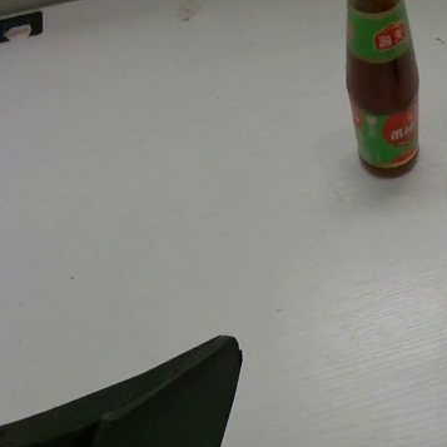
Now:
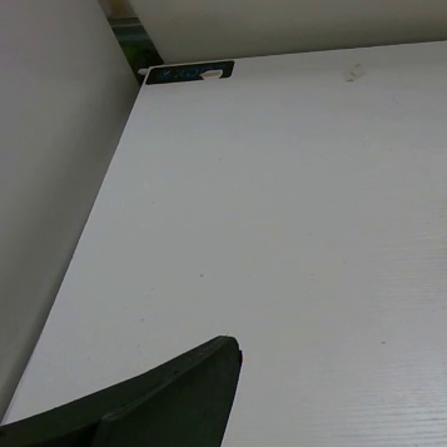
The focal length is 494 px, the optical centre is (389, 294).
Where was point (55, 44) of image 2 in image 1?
out of view
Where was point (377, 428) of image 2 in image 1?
[289, 396]
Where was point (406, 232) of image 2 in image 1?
[280, 189]
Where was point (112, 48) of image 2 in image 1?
out of view
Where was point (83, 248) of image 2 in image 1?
out of view
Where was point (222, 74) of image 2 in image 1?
[31, 30]
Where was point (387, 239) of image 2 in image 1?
[262, 200]
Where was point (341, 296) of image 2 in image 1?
[226, 270]
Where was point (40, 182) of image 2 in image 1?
out of view
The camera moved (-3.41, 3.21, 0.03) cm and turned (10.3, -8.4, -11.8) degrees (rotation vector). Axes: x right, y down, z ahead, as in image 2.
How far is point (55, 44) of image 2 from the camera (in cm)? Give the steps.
Match in image 1: out of view, so can't triangulate
Depth by eye ~ 51.2 cm
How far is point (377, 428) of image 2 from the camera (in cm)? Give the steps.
Match in image 1: (289, 396)
Lens distortion: small
Corrected for the turn = (289, 396) rotated by (-10.3, 8.4, 11.8) degrees = (331, 473)
Shift in x = 331 - 377 = -46 px
Pixels from centre = 331 - 389 = -58 px
Depth = (focal length * move right - pixels from centre * move ahead) / shift = (494 * (-3.41) - (-58) * 0.03) / (-46) = (-1684.54 - (-1.74)) / (-46) = -1682.8 / (-46) = 36.6 cm
